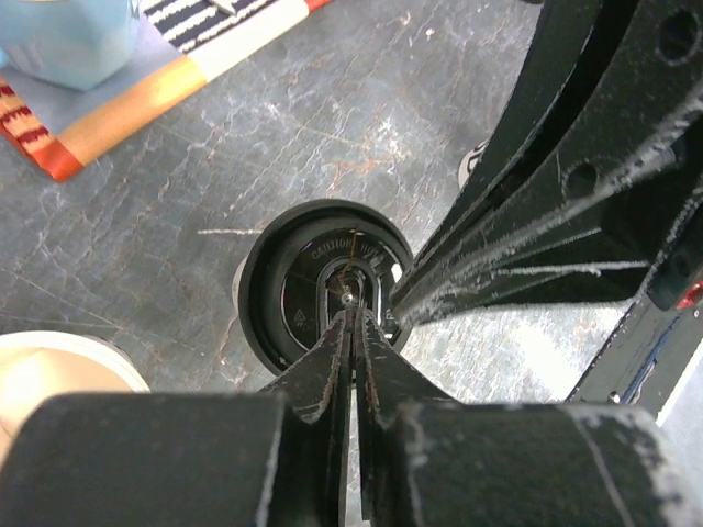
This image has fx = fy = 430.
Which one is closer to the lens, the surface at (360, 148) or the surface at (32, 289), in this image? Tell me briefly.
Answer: Looks like the surface at (32, 289).
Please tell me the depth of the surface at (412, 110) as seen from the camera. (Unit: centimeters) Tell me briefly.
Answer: Its depth is about 35.5 centimeters.
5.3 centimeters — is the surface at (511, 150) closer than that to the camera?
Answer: no
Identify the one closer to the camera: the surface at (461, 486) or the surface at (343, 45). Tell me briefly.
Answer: I'd say the surface at (461, 486).
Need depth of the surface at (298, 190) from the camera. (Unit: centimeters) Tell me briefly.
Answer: It's about 31.1 centimeters away.
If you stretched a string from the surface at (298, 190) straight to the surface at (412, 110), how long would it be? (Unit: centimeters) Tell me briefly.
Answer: That's roughly 12.3 centimeters.
